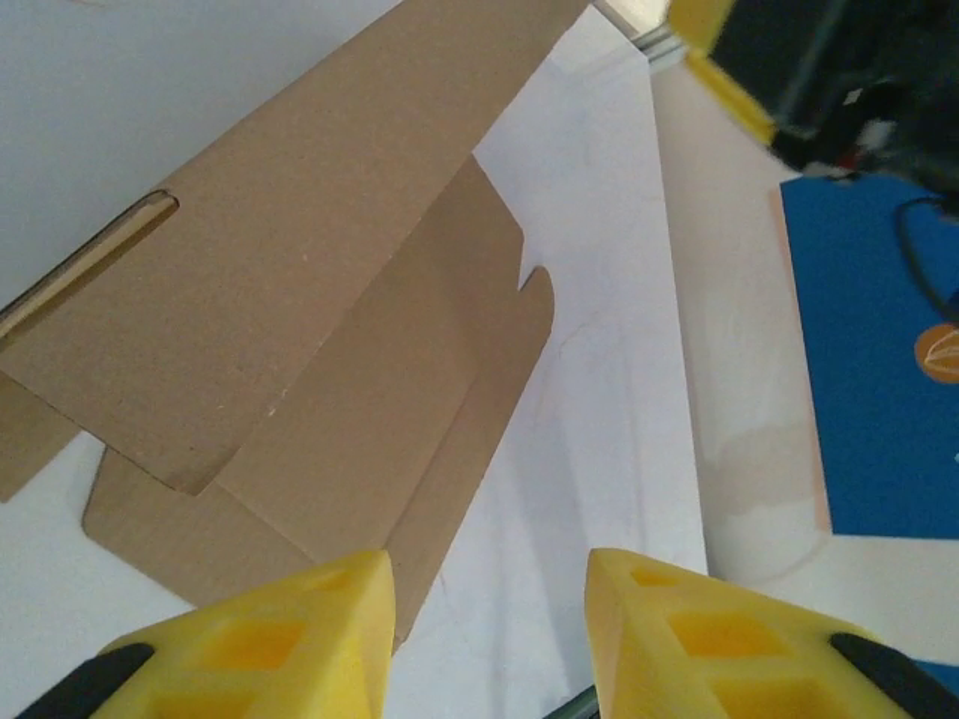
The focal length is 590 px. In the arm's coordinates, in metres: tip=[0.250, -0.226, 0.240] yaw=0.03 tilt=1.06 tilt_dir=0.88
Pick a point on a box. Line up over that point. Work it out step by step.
Box: at (297, 340)
Going straight down, the gripper lands at: (67, 545)
Gap right in the image ≈ 0.008 m
Gap up in the image ≈ 0.057 m
Image right, in the arm's axes = (cos(yaw), sin(yaw)) = (cos(0.03), sin(0.03)) = (1.000, 0.030)
Image up, in the arm's axes = (-sin(yaw), cos(yaw)) = (-0.030, 1.000)
Move = gap right · image right + gap up · image up = 0.008 · (1.000, 0.030) + 0.057 · (-0.030, 1.000) = (0.006, 0.057) m
Goal = tip + move = (0.250, -0.226) + (0.006, 0.057) = (0.256, -0.169) m
Length of the move = √(0.006² + 0.057²) = 0.057 m
Lined up to begin with (within 0.02 m)? 0.057 ≥ 0.02, so no
